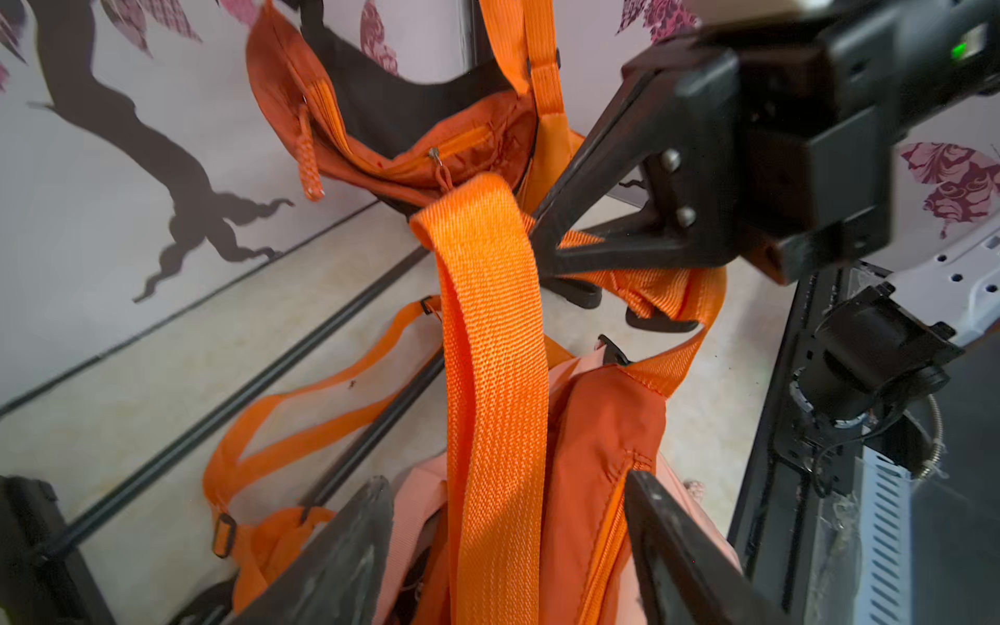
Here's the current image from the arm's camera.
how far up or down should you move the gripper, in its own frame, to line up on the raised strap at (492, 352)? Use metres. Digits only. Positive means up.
0.025

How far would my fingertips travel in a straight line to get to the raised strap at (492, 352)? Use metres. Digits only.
0.038

